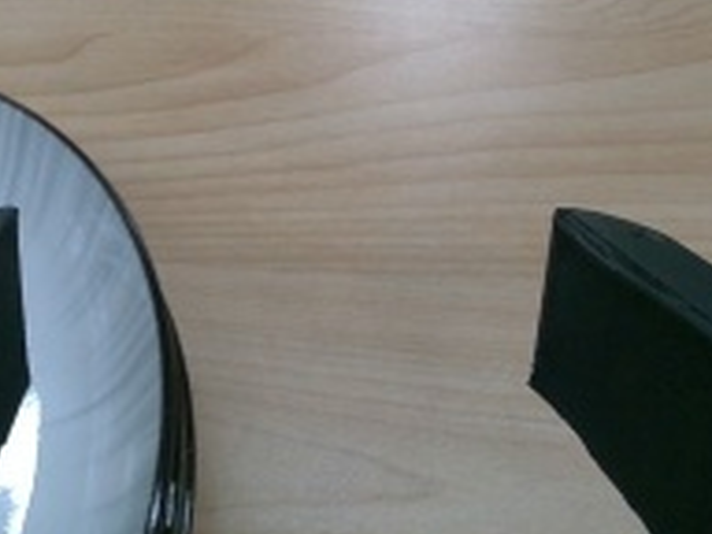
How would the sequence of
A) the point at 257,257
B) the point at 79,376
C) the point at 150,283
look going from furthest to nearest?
1. the point at 257,257
2. the point at 79,376
3. the point at 150,283

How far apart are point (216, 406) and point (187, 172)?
67mm

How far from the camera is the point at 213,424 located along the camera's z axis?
0.170 metres

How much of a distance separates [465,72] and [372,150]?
40 mm

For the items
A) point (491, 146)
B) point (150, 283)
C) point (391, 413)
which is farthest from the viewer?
point (491, 146)

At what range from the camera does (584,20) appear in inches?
9.60

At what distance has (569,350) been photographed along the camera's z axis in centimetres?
10.0

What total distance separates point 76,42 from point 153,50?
26mm

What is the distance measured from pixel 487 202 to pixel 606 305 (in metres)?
0.115

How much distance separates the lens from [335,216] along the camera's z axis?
0.201m

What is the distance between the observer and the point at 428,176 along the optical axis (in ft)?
0.688

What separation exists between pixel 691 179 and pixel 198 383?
129 millimetres

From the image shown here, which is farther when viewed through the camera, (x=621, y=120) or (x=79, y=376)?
(x=621, y=120)

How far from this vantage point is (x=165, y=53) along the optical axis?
0.767ft

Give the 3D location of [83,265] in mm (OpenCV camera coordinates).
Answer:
(-52, 0, 147)

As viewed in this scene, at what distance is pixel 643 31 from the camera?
0.241m

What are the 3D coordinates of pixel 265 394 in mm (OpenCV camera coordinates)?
(-20, 27, 174)

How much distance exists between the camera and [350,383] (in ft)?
0.578

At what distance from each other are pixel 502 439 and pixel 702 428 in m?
0.094

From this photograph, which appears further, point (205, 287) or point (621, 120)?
point (621, 120)

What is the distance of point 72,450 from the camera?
15.0 centimetres

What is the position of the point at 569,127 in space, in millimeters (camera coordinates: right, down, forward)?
(54, -37, 220)
